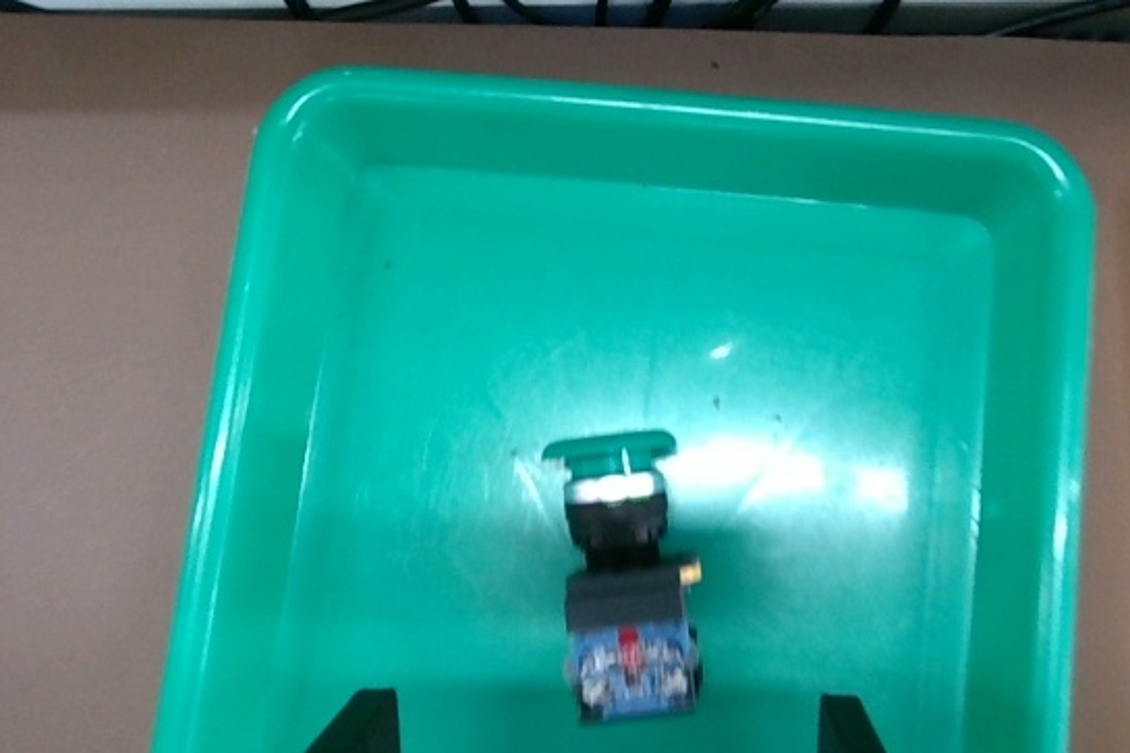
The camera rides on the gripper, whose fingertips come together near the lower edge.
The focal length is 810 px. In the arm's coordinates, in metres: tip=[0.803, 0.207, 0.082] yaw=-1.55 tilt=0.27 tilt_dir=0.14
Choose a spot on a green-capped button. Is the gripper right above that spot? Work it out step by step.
Green-capped button: pixel (623, 583)
Where the gripper would land: (634, 681)
Gap right in the picture ~ -0.003 m
Gap up in the picture ~ 0.026 m
Picture right, in the arm's axes = (cos(yaw), sin(yaw)) = (cos(-1.55), sin(-1.55)) = (0.021, -1.000)
Picture up, in the arm's axes = (-sin(yaw), cos(yaw)) = (1.000, 0.021)
Move = gap right * picture right + gap up * picture up = -0.003 * (0.021, -1.000) + 0.026 * (1.000, 0.021) = (0.026, 0.004) m
Goal = tip + move = (0.803, 0.207) + (0.026, 0.004) = (0.829, 0.211) m
Distance to move = sqrt(0.026**2 + 0.004**2) = 0.026 m
Lined up (within 0.02 m)? 0.026 >= 0.02, so no
